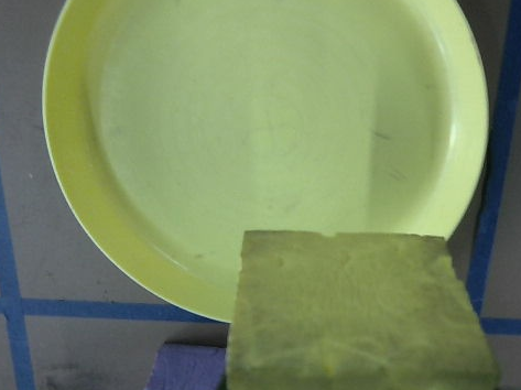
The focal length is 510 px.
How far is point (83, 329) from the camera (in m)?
0.266
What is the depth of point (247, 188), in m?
0.238
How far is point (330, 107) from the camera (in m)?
0.225
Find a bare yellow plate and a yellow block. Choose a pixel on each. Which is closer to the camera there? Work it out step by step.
Bare yellow plate: pixel (260, 106), depth ≈ 22.5 cm
Yellow block: pixel (359, 337), depth ≈ 12.0 cm
Compare the depths: 12.0 < 22.5
Closer: yellow block
